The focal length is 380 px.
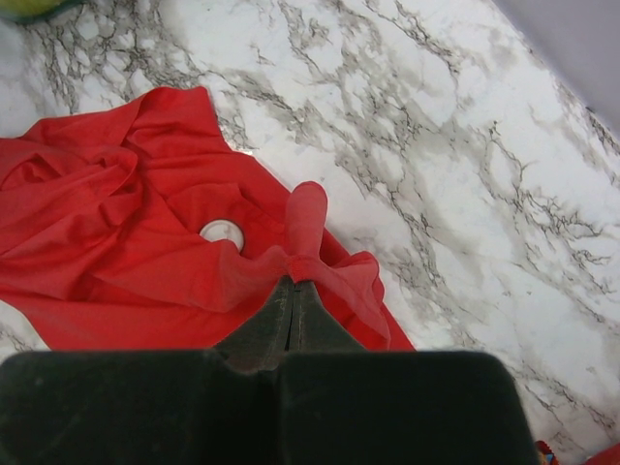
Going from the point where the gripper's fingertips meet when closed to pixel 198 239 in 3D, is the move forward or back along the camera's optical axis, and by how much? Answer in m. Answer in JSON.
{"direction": "forward", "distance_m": 0.199}

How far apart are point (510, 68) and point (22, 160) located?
1.562 ft

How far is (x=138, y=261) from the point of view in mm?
350

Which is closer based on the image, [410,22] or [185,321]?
[185,321]

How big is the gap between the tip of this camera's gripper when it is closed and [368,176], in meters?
0.249

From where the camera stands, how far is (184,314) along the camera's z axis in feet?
1.139

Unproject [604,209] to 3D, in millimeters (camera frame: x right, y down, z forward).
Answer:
(283, -24, 366)

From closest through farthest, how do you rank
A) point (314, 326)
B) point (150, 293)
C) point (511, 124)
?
point (314, 326) < point (150, 293) < point (511, 124)

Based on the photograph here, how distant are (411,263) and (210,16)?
0.331 metres

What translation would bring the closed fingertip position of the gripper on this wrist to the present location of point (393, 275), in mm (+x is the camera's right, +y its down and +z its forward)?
(84, 20, 219)

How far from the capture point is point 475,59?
0.385 m

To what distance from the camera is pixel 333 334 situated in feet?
0.290

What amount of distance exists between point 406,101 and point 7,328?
0.464 metres

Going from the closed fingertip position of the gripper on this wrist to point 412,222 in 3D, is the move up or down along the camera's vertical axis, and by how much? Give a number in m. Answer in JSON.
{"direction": "up", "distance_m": 0.032}

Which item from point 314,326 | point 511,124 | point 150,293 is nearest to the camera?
point 314,326

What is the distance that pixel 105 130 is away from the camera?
1.246 feet

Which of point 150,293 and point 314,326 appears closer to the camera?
point 314,326

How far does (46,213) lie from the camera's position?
34.0cm

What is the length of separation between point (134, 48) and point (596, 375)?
564mm

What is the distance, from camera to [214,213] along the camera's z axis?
0.356 meters

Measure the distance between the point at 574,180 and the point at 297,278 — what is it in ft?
1.164

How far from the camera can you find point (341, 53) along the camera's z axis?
39.1cm

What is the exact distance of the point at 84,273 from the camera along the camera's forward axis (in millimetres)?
345

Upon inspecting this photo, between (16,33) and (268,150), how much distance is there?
307 mm

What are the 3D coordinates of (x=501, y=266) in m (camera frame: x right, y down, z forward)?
(0.182, 0.031, 0.365)

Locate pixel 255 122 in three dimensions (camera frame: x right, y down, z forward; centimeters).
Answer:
(-5.9, -11.4, 38.8)
